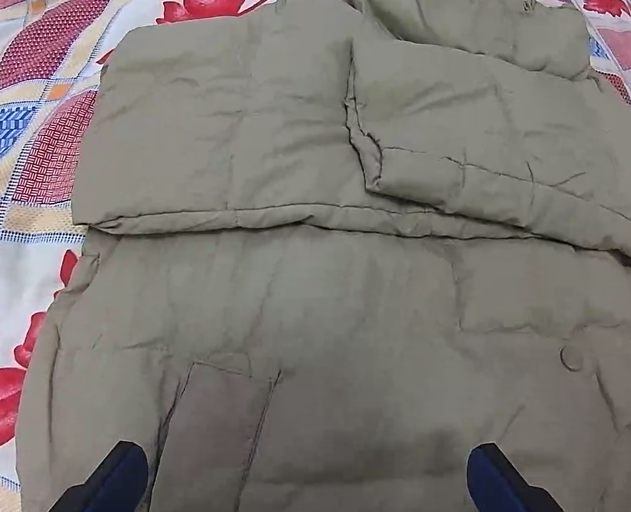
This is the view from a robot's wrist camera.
[request] how far between the surface at (x=397, y=486) and the surface at (x=469, y=328)
[reply] 0.079 m
[request] how far between the surface at (x=400, y=407) and the surface at (x=447, y=93)
[reply] 0.197 m
[request] how far between the surface at (x=380, y=349) and the surface at (x=66, y=187)
[reply] 0.210 m
[request] Give me the range from the camera to the surface at (x=380, y=349).
[reply] 0.160 m
